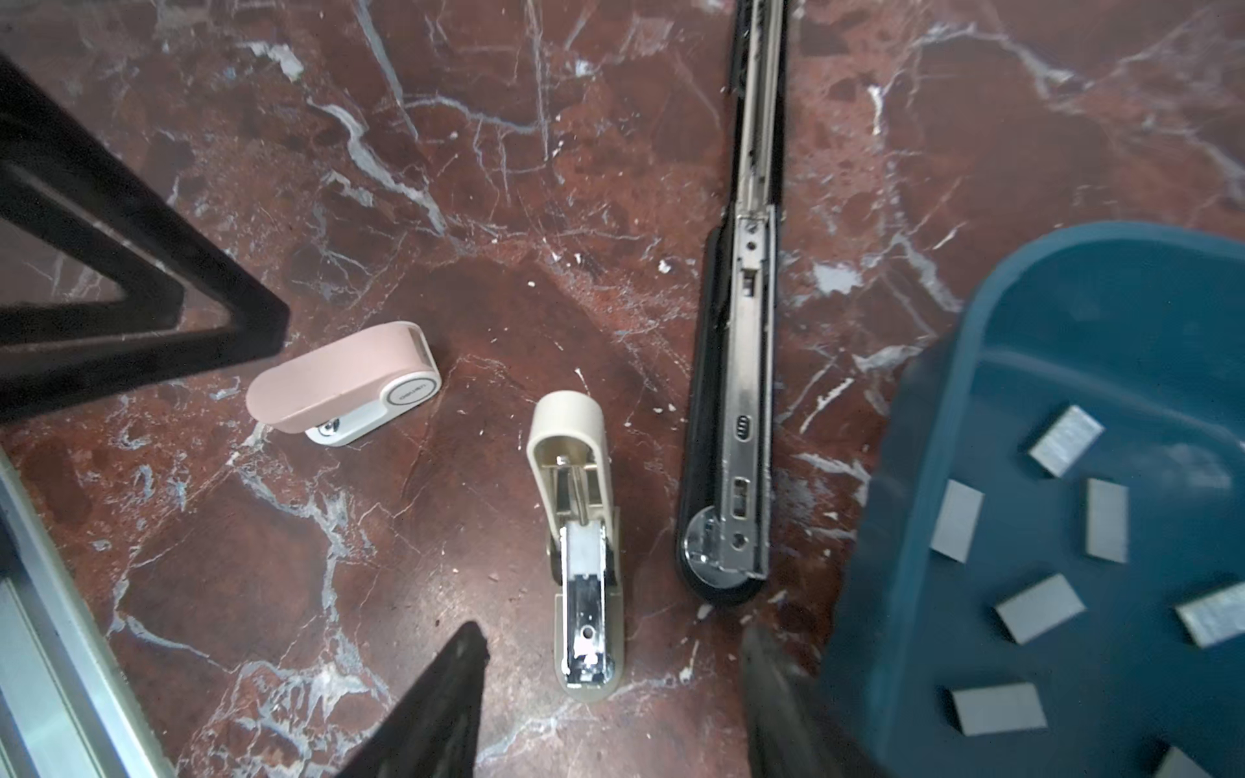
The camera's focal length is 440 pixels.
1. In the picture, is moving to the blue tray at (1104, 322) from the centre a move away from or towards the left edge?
Away from.
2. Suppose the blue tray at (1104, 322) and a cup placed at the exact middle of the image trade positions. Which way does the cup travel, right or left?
Right.
